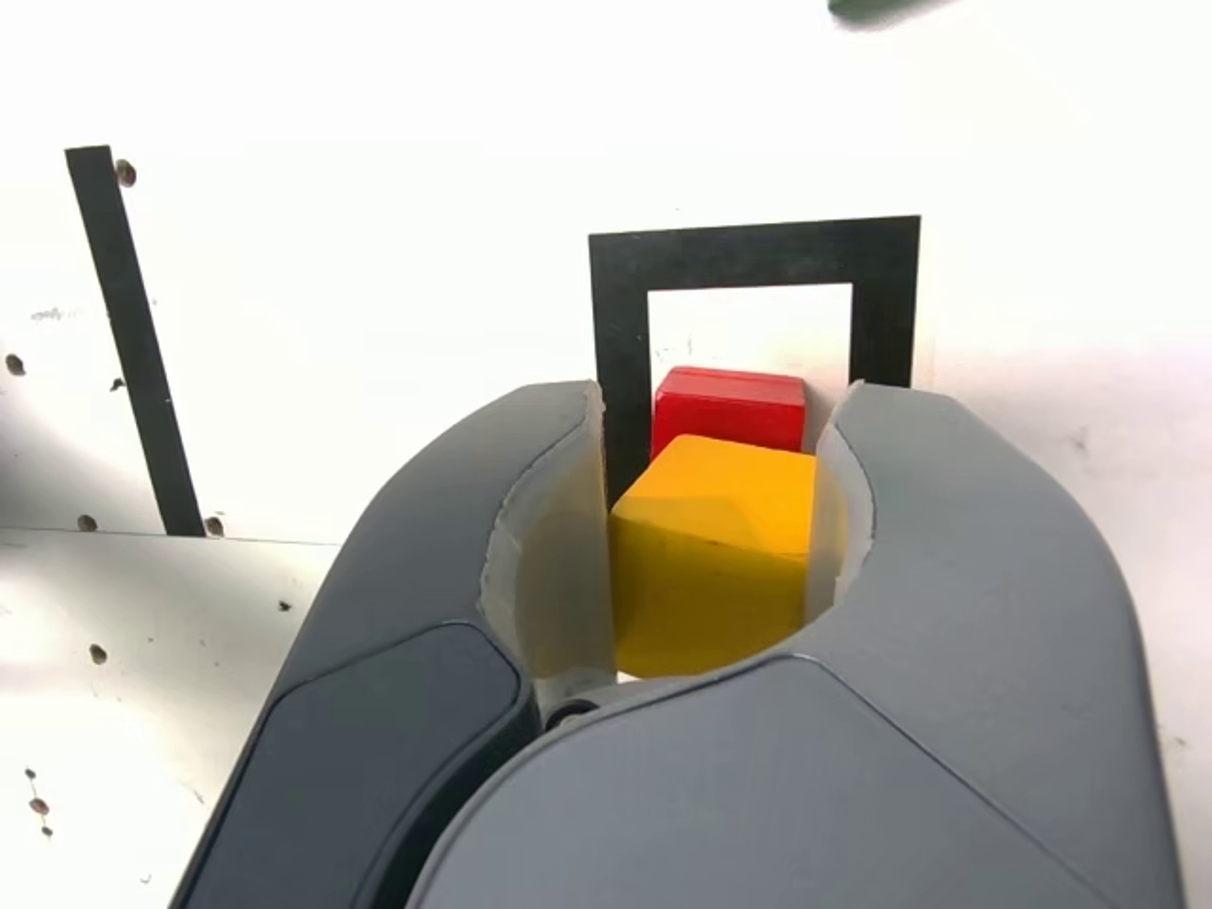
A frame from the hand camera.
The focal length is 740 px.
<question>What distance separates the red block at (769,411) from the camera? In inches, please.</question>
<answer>Approx. 7.7 inches.</answer>
